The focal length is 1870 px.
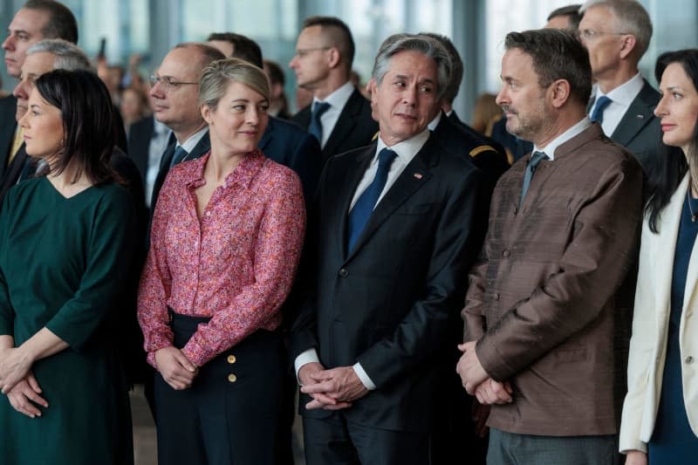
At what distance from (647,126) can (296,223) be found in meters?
1.99

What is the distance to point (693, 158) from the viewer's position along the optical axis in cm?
479

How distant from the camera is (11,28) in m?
9.01

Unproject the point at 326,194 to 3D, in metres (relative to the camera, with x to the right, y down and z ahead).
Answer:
(-0.07, -0.12, 6.10)

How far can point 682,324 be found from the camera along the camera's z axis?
4.60 meters

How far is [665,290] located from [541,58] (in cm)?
91

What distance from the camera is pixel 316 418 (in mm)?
5715

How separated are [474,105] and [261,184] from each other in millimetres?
19808

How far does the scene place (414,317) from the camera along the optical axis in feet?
18.1

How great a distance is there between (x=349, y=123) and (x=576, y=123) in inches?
140

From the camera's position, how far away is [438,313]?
5.51m

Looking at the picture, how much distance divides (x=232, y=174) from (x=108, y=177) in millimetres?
402

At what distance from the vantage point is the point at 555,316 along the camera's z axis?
16.0 feet

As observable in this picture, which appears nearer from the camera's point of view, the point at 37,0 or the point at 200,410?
the point at 200,410

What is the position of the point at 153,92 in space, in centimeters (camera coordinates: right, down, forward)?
(-75, -54, 717)

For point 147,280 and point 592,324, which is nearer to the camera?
point 592,324

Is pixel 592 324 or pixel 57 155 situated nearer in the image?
pixel 592 324

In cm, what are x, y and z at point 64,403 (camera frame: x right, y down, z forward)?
(-89, 53, 581)

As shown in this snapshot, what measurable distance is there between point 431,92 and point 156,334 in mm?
1156

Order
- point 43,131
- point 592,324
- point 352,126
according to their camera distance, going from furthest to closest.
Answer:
point 352,126, point 43,131, point 592,324

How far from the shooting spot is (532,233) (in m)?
5.10

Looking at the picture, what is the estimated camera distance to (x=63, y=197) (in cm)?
590

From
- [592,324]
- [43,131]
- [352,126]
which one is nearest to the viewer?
[592,324]
